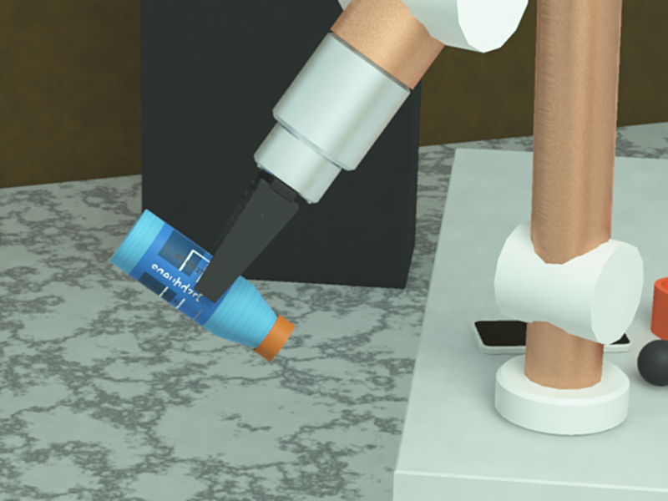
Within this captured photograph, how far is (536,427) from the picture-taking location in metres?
1.81

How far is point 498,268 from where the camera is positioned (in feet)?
5.95

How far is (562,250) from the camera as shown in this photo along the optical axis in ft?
5.83

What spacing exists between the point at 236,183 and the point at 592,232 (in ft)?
9.09

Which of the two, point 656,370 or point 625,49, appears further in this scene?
point 625,49

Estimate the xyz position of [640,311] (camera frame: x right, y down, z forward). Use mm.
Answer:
(305, 60, 2100)

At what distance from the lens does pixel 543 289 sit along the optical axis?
5.864ft

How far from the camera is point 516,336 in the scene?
2.01 metres

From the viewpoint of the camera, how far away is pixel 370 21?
1.36m

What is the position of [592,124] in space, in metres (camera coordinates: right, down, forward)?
(0.213, -0.103, 1.736)

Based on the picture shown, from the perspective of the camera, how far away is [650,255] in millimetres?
2256

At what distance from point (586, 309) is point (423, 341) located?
277 millimetres

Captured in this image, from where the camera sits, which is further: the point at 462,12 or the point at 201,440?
the point at 201,440

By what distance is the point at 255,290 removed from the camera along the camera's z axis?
4.626 ft

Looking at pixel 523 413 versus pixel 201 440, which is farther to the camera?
pixel 201 440

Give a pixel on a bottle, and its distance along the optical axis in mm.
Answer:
[179,277], 1390 mm

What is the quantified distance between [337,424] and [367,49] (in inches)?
100.49

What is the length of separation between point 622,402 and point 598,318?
93mm
